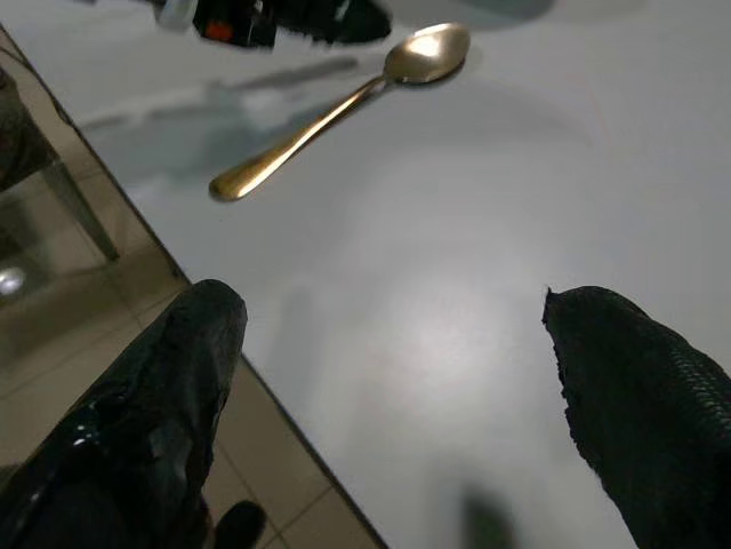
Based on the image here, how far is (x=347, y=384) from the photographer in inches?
6.86

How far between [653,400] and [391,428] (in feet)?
0.360

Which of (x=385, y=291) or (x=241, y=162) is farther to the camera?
(x=241, y=162)

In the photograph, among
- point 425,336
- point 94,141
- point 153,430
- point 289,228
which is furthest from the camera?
point 94,141

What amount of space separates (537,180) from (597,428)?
0.159m

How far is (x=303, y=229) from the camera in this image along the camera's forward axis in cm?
21.7

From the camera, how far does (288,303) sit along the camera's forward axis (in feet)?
0.642

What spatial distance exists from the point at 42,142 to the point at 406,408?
937 millimetres

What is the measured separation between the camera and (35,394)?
2.826ft

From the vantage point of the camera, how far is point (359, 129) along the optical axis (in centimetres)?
24.9

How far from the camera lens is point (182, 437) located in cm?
6.8

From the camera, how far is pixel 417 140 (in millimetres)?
241

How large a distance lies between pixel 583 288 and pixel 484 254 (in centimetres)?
10.4

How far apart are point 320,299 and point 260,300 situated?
2.6 cm

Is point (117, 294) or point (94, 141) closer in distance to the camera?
point (94, 141)

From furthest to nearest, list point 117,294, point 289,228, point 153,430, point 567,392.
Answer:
point 117,294 → point 289,228 → point 567,392 → point 153,430

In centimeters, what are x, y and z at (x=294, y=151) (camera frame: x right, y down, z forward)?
(-3.7, -6.2, 24.3)

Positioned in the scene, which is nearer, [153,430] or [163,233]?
[153,430]

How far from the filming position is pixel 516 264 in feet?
0.635

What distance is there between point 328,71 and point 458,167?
0.338 ft

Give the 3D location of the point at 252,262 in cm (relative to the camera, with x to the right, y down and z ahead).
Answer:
(-5.1, -0.3, 20.9)

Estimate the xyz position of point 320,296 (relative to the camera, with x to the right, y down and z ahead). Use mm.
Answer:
(-19, 12, 196)

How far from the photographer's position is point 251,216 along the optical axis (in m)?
0.224
